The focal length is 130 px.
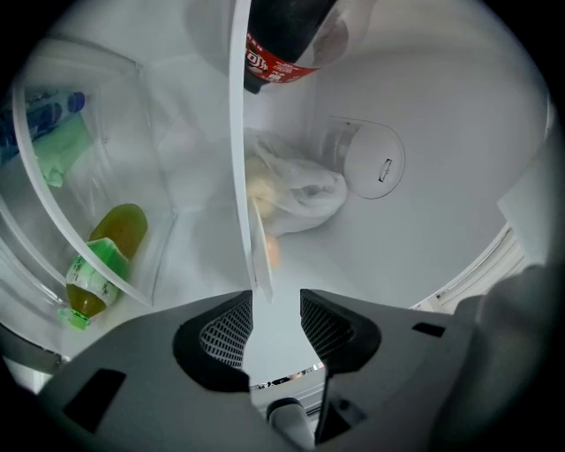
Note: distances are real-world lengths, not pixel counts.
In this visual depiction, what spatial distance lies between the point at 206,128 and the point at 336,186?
0.31 metres

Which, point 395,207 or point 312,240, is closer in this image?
point 395,207

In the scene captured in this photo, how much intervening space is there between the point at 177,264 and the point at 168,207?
19.8 cm

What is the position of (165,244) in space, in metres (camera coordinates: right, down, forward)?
(-0.275, 0.044, 0.257)

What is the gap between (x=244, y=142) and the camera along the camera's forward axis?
293mm

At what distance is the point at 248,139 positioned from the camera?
0.29 metres

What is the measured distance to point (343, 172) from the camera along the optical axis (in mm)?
233

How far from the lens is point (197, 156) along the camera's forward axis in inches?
10.88

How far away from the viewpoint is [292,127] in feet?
0.99

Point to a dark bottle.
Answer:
(282, 40)

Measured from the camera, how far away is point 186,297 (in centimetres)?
18.9

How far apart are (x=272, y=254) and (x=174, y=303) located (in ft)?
0.65

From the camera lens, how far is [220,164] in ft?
1.02

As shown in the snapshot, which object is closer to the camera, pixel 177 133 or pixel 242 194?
pixel 242 194

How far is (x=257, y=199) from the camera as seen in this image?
0.733 ft

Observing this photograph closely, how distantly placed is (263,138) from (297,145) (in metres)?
0.09

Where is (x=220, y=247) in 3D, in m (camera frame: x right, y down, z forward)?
(-0.135, 0.048, 0.277)

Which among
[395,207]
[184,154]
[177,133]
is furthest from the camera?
[184,154]
